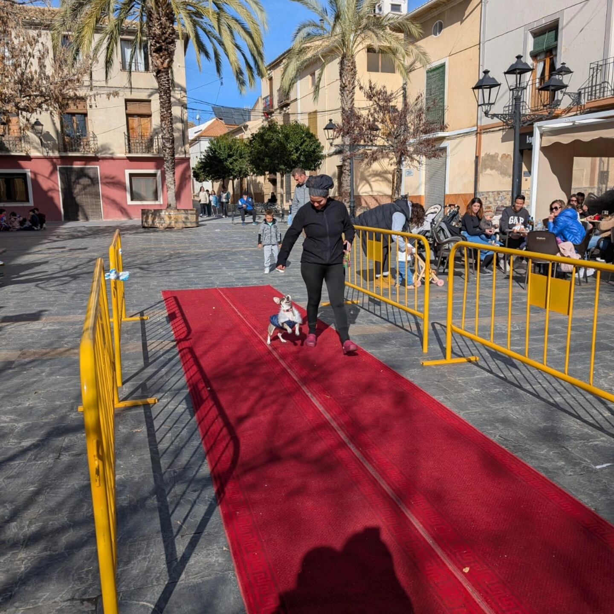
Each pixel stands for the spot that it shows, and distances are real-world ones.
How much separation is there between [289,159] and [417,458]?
33596 millimetres

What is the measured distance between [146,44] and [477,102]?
18943 mm

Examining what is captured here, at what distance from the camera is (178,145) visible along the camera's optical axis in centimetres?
3456

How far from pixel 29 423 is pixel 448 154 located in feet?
78.1

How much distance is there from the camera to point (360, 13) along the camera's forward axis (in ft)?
79.0

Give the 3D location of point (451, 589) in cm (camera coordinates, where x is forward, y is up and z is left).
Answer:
(259, -123, -63)

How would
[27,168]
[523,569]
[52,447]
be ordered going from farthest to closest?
1. [27,168]
2. [52,447]
3. [523,569]

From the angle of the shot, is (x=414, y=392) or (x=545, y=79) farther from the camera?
(x=545, y=79)

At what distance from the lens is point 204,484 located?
11.5 feet

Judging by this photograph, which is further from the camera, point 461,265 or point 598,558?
point 461,265

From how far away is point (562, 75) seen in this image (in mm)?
17750

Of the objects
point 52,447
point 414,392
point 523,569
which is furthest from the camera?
point 414,392

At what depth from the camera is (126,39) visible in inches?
1302

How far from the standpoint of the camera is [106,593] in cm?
220

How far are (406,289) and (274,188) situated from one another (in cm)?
4378

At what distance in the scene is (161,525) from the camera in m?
3.12

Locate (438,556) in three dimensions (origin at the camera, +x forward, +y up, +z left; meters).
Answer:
(2.83, -1.18, -0.62)

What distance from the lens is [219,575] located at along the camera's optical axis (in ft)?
8.92

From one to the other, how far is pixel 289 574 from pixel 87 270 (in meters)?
11.1

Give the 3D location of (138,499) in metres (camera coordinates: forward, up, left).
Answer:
(3.36, -1.08, 0.95)

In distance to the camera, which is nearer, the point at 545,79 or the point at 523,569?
the point at 523,569

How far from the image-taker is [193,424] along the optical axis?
14.4 feet

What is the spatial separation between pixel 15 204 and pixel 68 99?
14351mm
